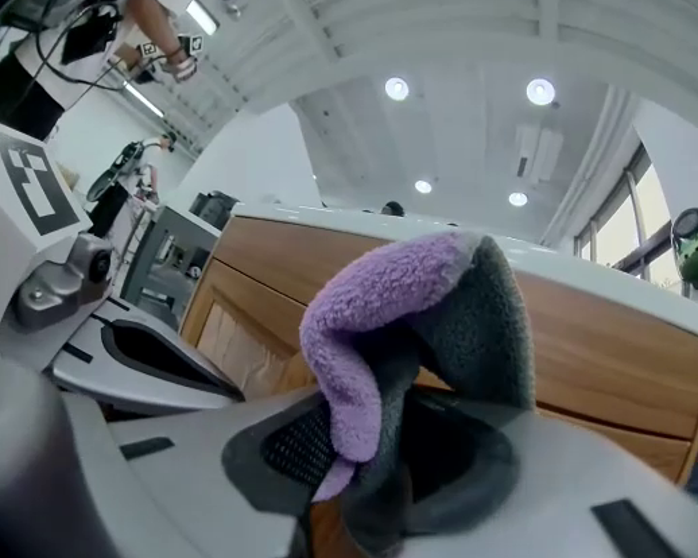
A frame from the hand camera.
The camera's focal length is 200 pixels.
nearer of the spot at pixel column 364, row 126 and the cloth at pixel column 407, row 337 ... the cloth at pixel column 407, row 337
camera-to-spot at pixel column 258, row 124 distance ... 2.87m
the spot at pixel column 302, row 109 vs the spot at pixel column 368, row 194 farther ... the spot at pixel column 368, row 194
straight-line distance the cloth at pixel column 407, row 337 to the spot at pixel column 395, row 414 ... 0.04m
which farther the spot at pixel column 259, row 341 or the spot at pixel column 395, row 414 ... the spot at pixel column 259, row 341
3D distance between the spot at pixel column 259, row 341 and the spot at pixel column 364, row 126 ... 5.86m
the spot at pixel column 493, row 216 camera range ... 4.77m
